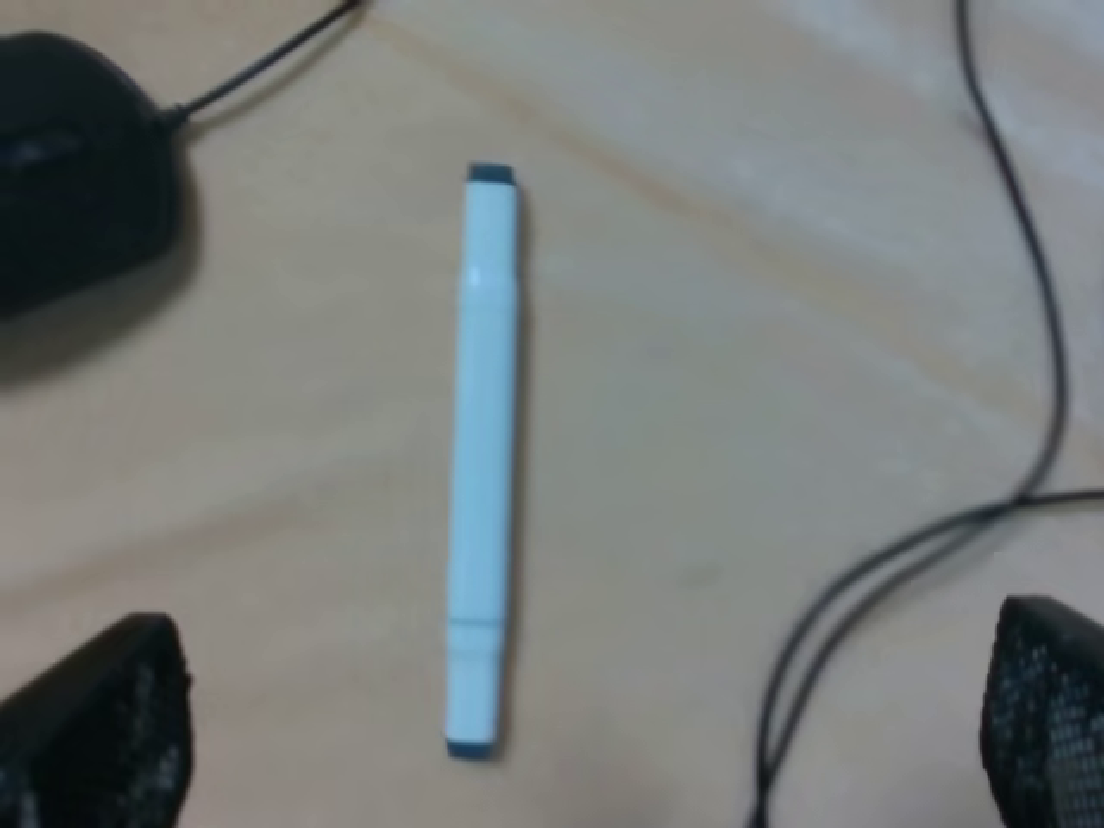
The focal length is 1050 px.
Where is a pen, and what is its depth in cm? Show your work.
Position in the image: (482, 466)
Edge pixels: (472, 759), (494, 165)
Size in the image = √((494 - 472)² + (759 - 165)²) = 594 px
Real size ≈ 15.4 cm
Depth = focal length × real size / size in the image = 1050 × 15.4 / 594 = 27.2 cm
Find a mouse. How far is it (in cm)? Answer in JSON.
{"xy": [78, 166], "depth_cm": 25.2}
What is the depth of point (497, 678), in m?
0.273
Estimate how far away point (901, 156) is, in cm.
27.7
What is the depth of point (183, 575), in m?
0.271
